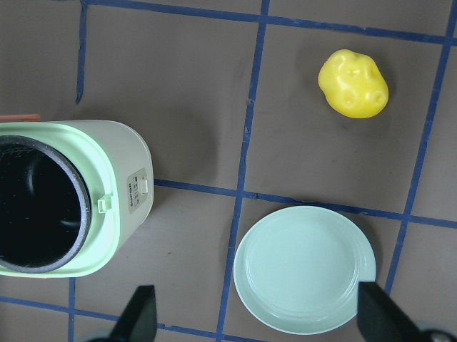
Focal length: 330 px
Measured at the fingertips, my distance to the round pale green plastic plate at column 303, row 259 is 34.7 cm.
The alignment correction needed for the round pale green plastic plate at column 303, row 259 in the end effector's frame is 9.5 cm right and 10.2 cm down.
